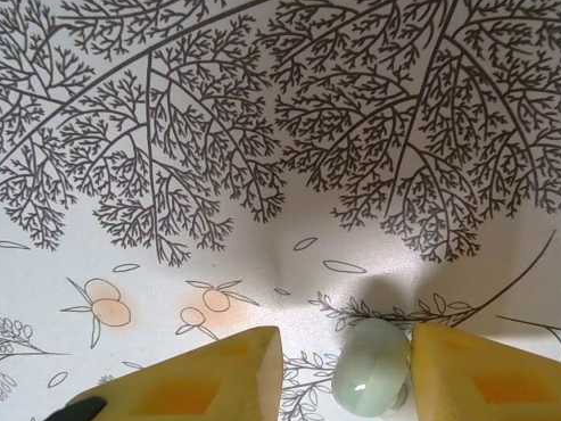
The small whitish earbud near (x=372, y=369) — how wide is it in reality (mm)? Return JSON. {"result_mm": 14}
